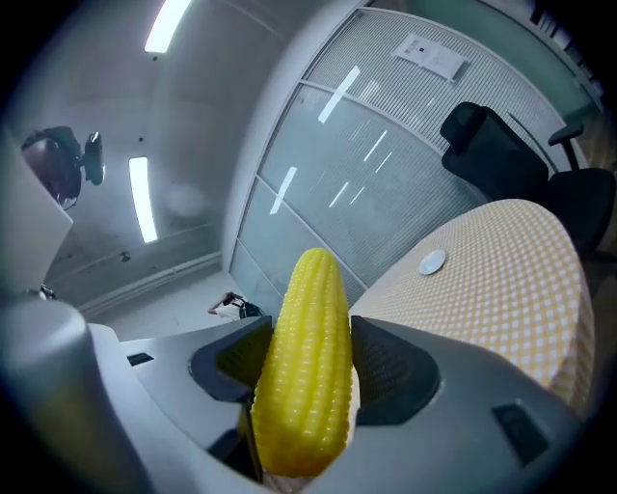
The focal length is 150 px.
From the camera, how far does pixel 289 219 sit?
57.27 inches

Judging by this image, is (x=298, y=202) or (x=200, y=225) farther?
(x=200, y=225)

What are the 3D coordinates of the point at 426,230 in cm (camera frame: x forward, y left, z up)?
(81.2, -77.5, 11.2)

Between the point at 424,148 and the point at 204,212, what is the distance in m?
3.260

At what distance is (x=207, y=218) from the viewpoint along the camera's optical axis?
253.5cm

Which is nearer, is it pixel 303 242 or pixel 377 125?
pixel 377 125

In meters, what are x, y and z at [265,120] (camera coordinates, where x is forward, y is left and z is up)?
(1.247, 0.476, 1.374)

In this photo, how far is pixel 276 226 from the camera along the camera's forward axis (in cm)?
159.3

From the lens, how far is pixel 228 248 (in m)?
2.473

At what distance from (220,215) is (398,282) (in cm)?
271.8

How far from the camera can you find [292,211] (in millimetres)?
1397

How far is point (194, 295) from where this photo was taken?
92.45 inches

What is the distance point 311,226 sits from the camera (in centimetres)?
133.3

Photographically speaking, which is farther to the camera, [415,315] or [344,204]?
[344,204]

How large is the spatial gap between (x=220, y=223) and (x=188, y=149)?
52.38 inches

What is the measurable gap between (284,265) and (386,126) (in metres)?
1.620

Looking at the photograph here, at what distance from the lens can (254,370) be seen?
0.221 feet

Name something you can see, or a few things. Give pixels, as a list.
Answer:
- corn cob (307, 358)
